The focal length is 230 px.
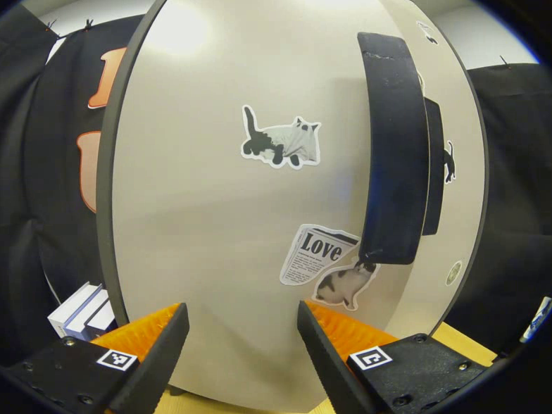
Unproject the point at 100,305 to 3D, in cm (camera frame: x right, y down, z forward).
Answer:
(-28.8, 19.9, 26.0)

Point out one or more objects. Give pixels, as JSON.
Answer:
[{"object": "cat sticker", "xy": [281, 143]}]

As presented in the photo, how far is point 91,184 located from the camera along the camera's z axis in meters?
0.544

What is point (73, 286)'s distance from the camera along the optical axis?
572 millimetres

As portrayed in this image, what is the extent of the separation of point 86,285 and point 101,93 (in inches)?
27.21

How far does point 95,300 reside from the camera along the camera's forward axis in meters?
0.272

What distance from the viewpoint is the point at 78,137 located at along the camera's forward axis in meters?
0.503

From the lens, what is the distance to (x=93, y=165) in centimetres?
53.5

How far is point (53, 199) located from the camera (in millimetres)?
495

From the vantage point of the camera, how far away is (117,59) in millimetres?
493

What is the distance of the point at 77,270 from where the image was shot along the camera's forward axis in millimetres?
583

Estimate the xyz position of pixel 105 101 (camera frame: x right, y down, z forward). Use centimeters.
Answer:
(-55.2, -39.7, 50.6)
